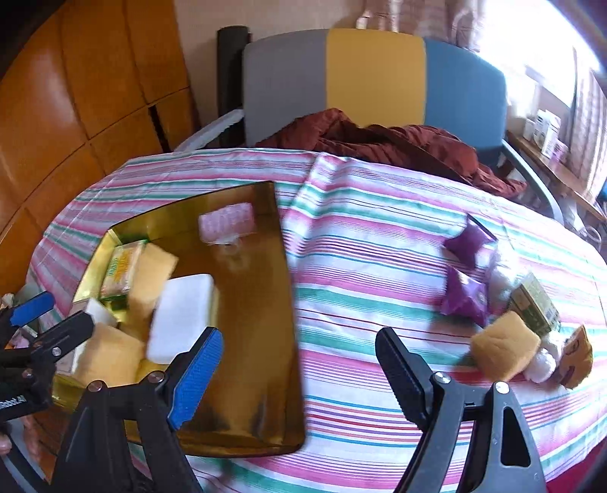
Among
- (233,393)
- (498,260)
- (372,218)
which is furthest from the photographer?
(372,218)

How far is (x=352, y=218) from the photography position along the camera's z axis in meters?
0.295

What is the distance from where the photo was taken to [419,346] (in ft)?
0.607

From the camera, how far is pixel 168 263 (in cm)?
21.5

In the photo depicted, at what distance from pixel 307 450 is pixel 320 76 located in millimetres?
1022

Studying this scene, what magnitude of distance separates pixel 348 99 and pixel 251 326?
2.883ft

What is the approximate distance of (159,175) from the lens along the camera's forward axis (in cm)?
47.4

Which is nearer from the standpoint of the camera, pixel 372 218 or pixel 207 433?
pixel 207 433

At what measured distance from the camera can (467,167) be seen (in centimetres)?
40.7

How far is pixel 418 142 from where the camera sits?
17.03 inches

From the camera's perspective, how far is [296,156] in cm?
42.5

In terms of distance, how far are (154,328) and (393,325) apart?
0.754ft

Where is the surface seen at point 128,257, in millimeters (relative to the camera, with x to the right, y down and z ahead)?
(-244, -12, 270)

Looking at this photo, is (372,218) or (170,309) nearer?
(170,309)

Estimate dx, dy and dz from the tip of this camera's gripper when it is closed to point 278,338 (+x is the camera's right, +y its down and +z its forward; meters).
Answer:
(-0.019, 0.030, 0.076)

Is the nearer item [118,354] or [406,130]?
[118,354]

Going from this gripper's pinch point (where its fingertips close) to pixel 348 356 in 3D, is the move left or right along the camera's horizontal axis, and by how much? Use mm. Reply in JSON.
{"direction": "right", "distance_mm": 42}

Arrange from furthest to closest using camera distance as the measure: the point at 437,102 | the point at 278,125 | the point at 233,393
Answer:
the point at 278,125 > the point at 437,102 > the point at 233,393

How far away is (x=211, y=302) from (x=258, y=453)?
161 mm

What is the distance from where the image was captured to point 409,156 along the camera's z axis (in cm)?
43.2

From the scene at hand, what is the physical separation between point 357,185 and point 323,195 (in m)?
0.056

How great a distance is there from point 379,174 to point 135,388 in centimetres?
41.6

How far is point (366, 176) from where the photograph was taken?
360 mm

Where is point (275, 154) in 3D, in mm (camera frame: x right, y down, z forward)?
(-46, -227, 438)

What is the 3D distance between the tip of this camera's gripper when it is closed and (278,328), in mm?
87

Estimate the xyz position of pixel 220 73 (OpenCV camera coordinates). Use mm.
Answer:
(-373, -922, 791)

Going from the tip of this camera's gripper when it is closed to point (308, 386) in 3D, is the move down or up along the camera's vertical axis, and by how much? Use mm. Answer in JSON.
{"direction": "down", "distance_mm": 62}
